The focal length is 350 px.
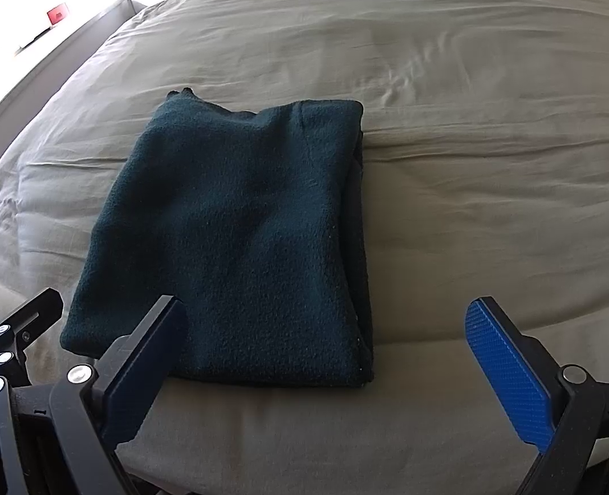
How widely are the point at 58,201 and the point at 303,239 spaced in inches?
16.01

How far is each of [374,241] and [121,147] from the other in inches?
15.01

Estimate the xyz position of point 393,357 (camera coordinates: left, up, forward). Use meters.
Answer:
(-0.063, -0.081, 0.241)

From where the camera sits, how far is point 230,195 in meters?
0.250

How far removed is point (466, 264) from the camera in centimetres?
26.5

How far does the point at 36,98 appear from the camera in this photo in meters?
1.129

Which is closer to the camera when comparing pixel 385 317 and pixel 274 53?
pixel 385 317

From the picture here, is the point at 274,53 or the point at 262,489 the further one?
the point at 274,53

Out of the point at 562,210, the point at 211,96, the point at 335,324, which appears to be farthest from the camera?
the point at 211,96

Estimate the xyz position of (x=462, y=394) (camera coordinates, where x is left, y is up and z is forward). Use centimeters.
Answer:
(-10.7, -10.7, 21.5)

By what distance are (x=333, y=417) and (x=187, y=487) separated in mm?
126

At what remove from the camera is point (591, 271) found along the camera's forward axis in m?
0.230

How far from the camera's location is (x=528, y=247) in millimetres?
259

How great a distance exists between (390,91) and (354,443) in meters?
0.384

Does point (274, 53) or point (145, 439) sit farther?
point (274, 53)

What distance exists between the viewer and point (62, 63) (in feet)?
4.050

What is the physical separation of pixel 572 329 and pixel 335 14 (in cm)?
62.8

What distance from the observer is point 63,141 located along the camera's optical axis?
508 mm

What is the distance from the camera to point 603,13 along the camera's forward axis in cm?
46.5

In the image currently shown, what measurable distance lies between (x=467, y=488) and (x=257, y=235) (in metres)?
0.227

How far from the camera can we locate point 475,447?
0.632 feet

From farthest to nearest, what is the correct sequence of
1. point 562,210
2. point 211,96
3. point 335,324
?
point 211,96 → point 562,210 → point 335,324

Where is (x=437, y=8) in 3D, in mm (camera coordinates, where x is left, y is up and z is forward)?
(-251, 447, 524)
